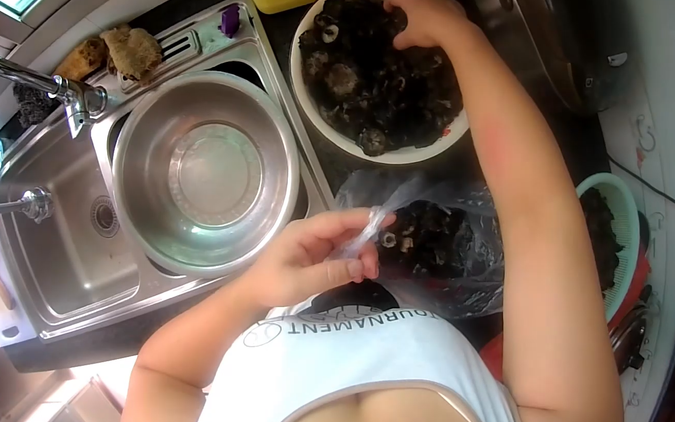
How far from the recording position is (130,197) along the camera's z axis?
0.460 metres

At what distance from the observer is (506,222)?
261mm

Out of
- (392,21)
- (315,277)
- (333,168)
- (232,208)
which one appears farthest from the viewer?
(232,208)

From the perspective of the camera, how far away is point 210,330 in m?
0.272

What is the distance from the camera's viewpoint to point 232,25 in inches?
16.40

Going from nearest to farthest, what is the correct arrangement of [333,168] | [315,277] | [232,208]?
[315,277] < [333,168] < [232,208]

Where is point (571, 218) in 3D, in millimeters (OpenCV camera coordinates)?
(193, 12, 210)

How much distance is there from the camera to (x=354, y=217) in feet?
0.798

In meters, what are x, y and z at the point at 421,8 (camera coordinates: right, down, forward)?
(0.092, -0.221, 0.287)

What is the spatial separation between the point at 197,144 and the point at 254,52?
0.203 meters

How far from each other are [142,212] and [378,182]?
1.316ft

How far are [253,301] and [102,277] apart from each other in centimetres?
65.4

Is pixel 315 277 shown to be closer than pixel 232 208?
Yes

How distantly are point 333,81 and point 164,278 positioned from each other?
0.419m

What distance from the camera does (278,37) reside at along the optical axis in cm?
44.7

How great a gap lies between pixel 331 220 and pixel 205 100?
378mm

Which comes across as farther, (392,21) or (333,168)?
(333,168)

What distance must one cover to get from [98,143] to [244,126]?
28.3 cm

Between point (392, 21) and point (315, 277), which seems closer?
point (315, 277)

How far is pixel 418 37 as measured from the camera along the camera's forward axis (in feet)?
1.024

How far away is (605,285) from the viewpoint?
1.365ft

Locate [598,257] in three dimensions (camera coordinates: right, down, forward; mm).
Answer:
(447, 96, 403)

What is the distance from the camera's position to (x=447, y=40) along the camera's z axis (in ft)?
0.914
